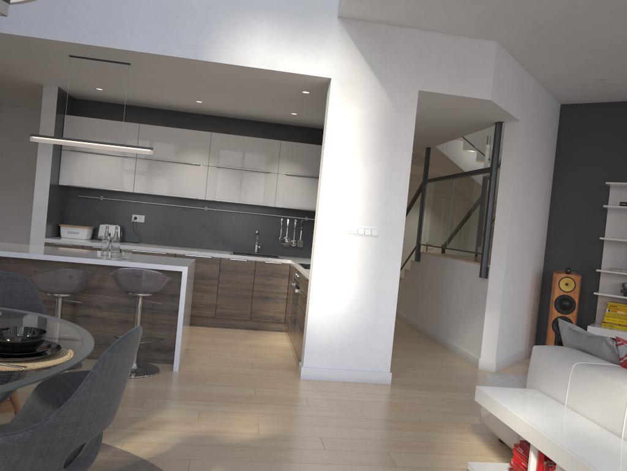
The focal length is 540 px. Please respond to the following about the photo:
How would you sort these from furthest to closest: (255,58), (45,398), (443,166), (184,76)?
(443,166), (184,76), (255,58), (45,398)

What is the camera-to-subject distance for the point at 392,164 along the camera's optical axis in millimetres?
4573

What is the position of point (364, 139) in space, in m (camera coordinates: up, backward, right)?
(0.80, -4.53, 0.42)

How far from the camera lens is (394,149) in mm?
4570

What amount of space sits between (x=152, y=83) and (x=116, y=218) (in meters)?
1.98

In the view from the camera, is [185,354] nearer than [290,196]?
Yes

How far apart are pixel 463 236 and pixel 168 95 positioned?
3575 millimetres

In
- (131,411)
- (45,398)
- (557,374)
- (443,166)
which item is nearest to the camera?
(45,398)

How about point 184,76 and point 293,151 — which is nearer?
point 184,76

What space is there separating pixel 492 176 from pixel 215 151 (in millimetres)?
3132

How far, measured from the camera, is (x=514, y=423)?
2.55 metres

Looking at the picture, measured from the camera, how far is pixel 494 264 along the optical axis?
5.45 m

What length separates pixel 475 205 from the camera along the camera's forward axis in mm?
5880

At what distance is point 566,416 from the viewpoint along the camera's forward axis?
258cm

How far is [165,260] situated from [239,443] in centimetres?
203

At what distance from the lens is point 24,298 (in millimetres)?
2729

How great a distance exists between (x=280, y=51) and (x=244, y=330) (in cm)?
319

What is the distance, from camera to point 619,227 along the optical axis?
6045 mm

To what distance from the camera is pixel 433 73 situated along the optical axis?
4593 millimetres

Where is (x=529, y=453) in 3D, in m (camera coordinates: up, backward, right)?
(-1.06, -2.65, 1.05)

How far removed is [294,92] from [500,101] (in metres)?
1.87

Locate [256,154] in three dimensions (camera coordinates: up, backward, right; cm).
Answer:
(96, -647, -68)

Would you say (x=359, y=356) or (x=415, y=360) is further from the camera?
(x=415, y=360)
